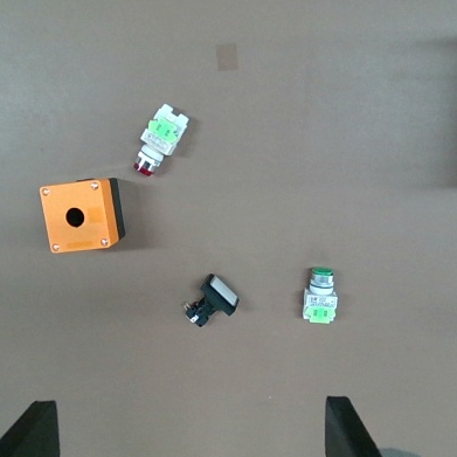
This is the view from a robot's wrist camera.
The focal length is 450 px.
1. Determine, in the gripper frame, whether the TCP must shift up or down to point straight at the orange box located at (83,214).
up
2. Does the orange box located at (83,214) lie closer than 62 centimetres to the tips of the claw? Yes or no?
yes
